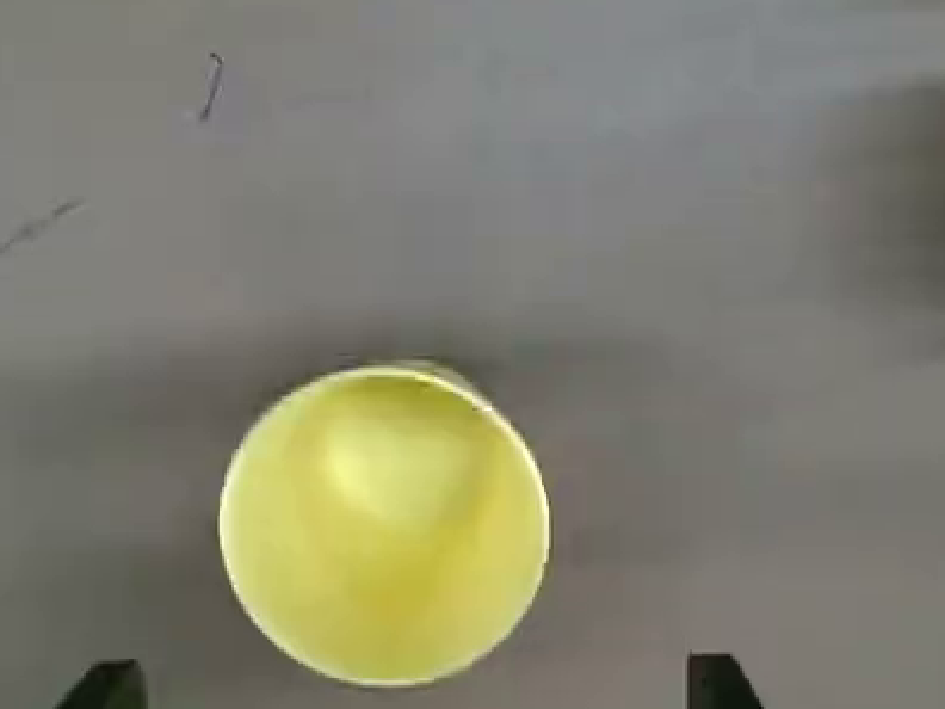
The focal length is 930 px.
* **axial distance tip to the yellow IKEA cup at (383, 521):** 5.3 inches
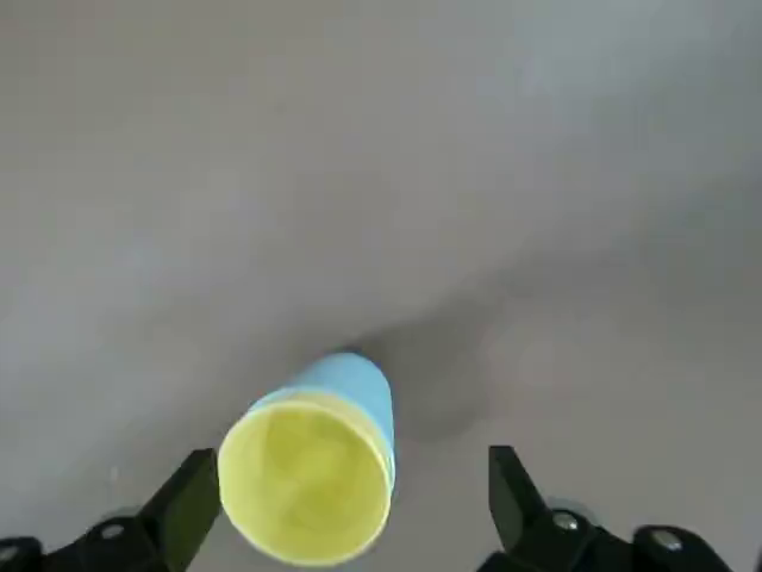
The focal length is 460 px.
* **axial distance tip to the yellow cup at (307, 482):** 2.1 inches
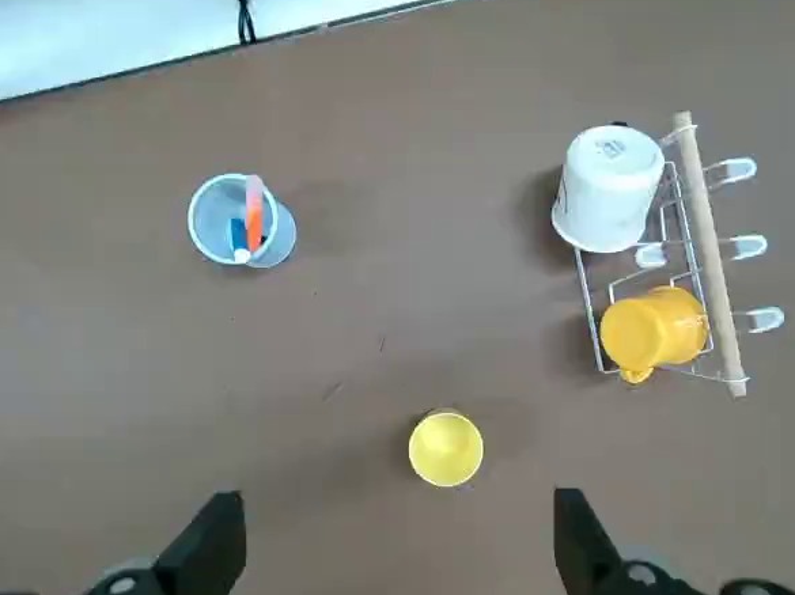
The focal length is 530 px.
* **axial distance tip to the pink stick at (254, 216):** 15.3 inches
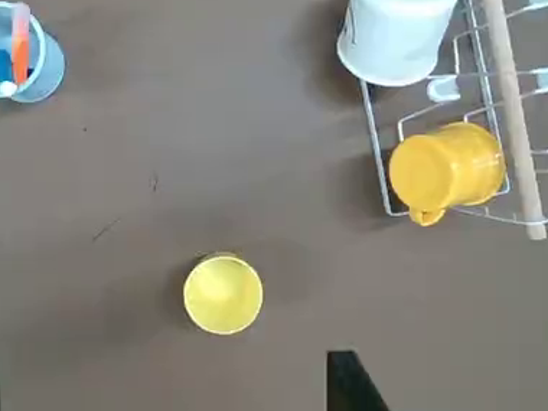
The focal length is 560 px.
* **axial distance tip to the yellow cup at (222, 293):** 16.2 inches
